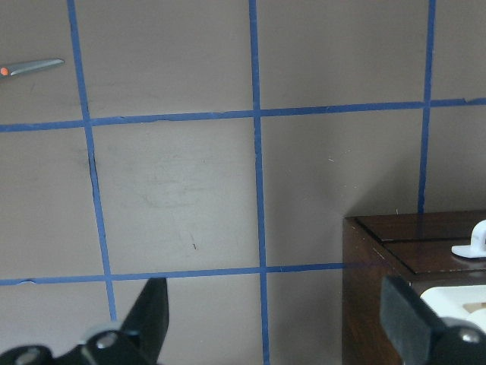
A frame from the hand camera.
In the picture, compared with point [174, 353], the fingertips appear higher.
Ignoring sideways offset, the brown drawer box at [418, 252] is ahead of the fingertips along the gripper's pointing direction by 24 cm.
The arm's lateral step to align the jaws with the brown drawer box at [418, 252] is 19 cm to the right.
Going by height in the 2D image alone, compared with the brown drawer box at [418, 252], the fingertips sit lower.
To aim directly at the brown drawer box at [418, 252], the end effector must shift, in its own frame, down.
